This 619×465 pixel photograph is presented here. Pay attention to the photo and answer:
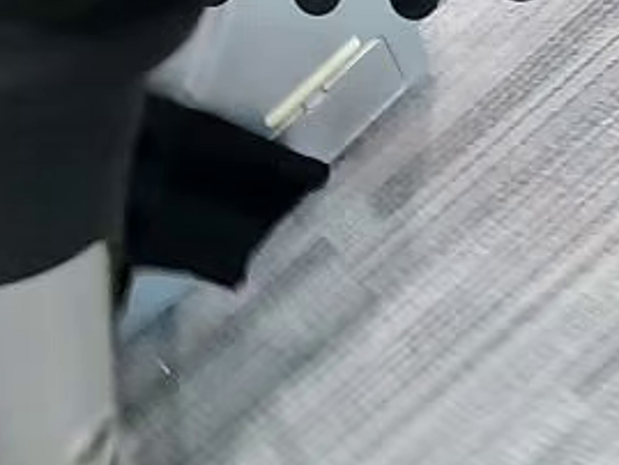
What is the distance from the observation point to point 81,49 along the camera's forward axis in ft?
0.202

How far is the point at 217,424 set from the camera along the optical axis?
60.5 cm

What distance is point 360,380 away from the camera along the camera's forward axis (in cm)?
56.9

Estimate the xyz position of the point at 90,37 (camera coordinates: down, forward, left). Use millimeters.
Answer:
(-17, 62, 18)

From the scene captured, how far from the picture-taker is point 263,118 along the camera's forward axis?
47.9 cm

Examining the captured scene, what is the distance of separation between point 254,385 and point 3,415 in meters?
0.530

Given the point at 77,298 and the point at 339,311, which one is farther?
the point at 339,311

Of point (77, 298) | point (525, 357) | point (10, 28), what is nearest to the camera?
point (10, 28)

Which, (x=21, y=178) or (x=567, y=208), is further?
(x=567, y=208)

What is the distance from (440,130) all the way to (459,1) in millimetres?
116

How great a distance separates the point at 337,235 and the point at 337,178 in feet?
0.161

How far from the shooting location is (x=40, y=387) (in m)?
0.081

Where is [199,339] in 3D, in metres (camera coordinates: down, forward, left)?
(0.089, 0.626, 0.092)

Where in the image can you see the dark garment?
(212, 178)

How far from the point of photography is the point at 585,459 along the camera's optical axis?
0.510m

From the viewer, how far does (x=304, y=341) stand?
0.591 meters

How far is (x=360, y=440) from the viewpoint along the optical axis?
1.844ft
